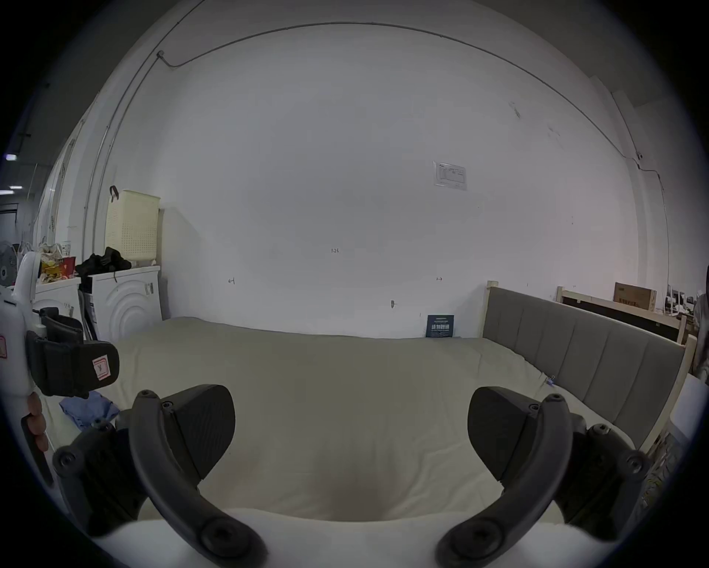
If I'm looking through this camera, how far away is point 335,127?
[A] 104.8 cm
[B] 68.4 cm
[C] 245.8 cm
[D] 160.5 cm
A
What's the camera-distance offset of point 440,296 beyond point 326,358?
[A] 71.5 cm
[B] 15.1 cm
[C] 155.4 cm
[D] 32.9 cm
D
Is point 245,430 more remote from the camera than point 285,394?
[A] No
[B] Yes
A
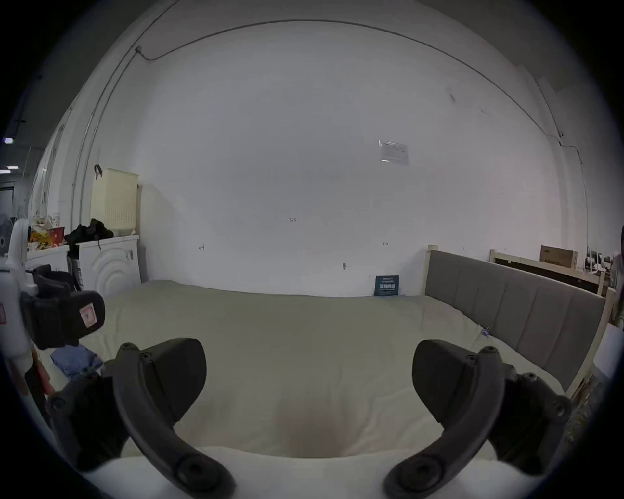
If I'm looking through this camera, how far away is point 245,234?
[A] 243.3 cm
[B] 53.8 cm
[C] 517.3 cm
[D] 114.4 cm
D
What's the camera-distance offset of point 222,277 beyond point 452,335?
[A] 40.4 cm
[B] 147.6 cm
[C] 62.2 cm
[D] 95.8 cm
C
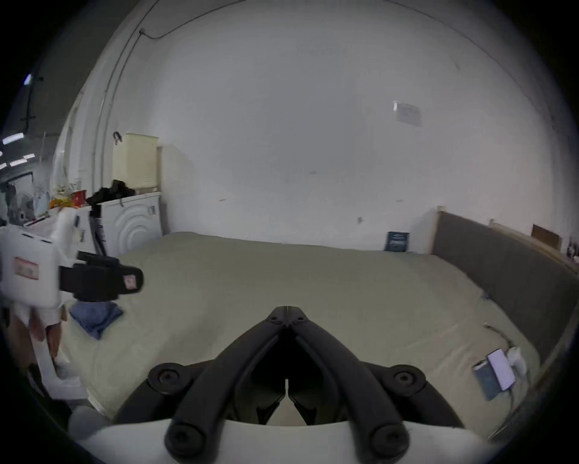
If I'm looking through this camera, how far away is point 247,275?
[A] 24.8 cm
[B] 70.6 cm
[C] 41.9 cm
B
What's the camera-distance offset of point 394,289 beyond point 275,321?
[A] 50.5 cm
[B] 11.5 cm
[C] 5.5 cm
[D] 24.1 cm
A
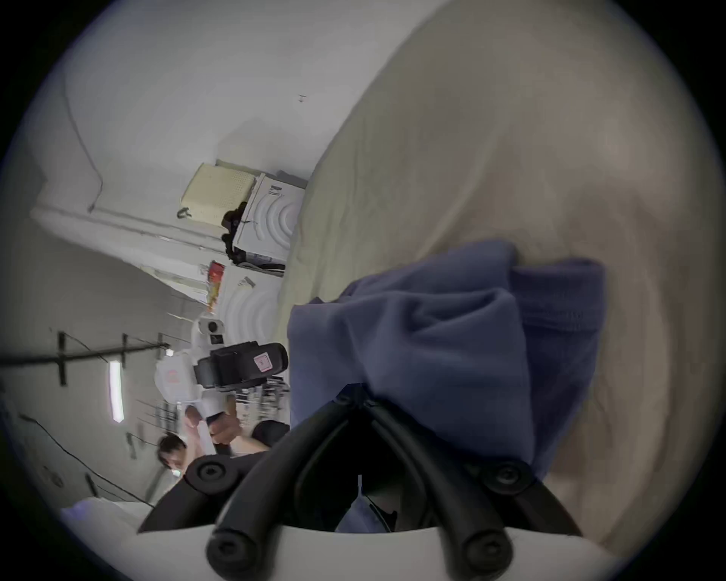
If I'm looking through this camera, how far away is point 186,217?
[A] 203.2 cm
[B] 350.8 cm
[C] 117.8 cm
C
